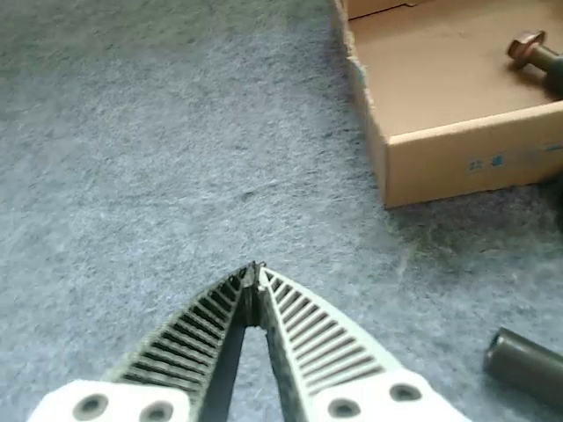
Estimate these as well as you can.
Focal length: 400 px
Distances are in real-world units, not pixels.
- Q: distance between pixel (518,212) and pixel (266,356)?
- 13.0 cm
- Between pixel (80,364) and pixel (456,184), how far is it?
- 19.7 cm
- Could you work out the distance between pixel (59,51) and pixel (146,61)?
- 9.6 cm
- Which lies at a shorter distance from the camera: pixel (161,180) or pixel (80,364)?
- pixel (80,364)
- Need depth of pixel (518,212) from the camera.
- 18.1 cm
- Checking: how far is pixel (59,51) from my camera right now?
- 33.7 cm
